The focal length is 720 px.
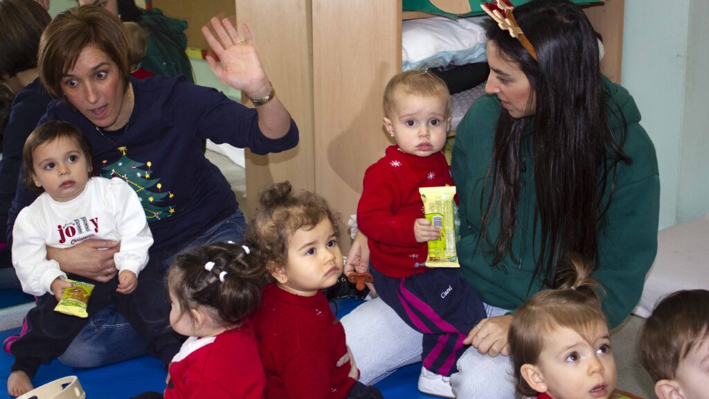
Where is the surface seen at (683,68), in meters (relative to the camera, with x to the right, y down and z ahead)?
(1.41, -0.56, 3.10)

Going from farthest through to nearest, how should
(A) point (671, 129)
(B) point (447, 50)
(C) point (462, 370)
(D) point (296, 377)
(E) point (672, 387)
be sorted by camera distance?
(A) point (671, 129)
(B) point (447, 50)
(C) point (462, 370)
(D) point (296, 377)
(E) point (672, 387)

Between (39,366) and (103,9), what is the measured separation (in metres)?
1.12

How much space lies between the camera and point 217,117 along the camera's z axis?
7.23 ft

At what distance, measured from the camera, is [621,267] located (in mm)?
1846

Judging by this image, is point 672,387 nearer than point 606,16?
Yes

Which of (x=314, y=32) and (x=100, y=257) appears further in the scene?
(x=314, y=32)

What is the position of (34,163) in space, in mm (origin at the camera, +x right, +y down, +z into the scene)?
(-921, -103, 2076)

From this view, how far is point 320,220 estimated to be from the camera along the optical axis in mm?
1747

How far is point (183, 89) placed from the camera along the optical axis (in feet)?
7.45

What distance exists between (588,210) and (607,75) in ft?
5.48

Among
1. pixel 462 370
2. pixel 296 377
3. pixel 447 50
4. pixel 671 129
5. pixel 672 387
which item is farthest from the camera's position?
pixel 671 129

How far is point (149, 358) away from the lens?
8.01ft

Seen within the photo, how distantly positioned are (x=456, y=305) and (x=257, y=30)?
1469 millimetres

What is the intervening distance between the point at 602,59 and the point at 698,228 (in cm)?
84

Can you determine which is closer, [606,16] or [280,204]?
[280,204]

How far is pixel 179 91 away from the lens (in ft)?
7.46

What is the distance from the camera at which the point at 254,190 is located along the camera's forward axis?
9.54 feet

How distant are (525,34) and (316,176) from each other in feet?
4.73

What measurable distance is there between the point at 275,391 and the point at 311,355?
0.54 ft

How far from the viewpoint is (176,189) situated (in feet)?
7.54

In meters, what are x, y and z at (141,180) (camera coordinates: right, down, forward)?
(-0.67, -0.06, 2.25)

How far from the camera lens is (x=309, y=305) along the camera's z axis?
5.74ft
